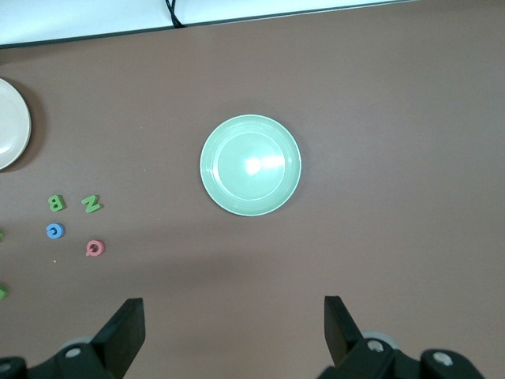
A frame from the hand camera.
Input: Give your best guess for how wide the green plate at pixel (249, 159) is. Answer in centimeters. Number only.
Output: 19.7
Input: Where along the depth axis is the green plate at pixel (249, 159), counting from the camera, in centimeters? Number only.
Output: 61.6
